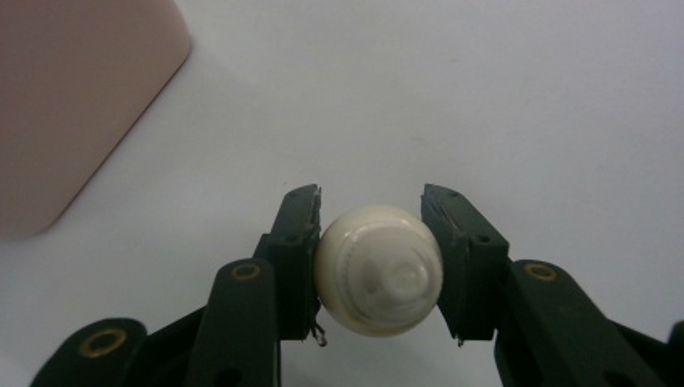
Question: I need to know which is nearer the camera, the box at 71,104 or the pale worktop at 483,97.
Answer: the box

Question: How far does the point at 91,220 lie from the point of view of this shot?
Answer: 7.2 inches

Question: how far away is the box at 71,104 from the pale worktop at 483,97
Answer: 8.1 inches

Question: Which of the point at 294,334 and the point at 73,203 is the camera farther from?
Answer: the point at 73,203

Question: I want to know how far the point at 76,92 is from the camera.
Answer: 6.0 inches

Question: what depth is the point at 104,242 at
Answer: 7.1 inches

